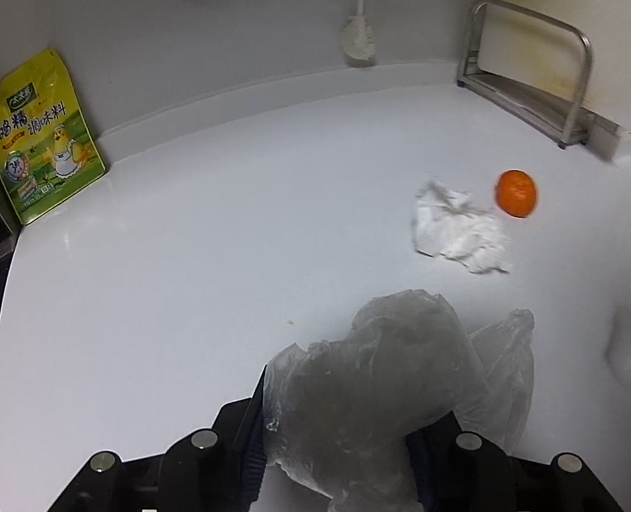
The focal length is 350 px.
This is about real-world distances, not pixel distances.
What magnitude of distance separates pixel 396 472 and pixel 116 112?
43.3 cm

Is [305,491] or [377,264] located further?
[377,264]

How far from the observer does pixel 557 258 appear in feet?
0.764

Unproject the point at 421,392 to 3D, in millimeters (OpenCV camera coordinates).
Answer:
(26, 33, 78)

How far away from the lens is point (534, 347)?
0.184 meters

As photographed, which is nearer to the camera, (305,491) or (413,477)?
(413,477)

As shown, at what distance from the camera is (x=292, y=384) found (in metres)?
0.083

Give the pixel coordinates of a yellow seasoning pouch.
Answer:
[42,139]

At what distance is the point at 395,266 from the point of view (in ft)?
0.766

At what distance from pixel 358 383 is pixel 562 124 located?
482 mm

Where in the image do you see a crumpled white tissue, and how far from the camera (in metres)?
(461, 235), 0.221 metres

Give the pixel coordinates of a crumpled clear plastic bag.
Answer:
[382,394]

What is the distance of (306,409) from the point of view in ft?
0.266

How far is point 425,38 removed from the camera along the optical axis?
435 millimetres

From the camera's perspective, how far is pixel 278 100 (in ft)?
1.374

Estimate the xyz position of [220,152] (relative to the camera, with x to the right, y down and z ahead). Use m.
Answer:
(-0.103, -0.112, 0.355)

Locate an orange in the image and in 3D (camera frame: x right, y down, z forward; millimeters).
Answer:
(517, 193), at (171, -57, 258)

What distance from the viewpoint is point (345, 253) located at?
24.4cm

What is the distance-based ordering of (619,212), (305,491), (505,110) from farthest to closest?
(505,110), (619,212), (305,491)

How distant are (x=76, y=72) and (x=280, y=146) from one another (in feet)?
0.856

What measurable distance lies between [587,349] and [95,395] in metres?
0.325
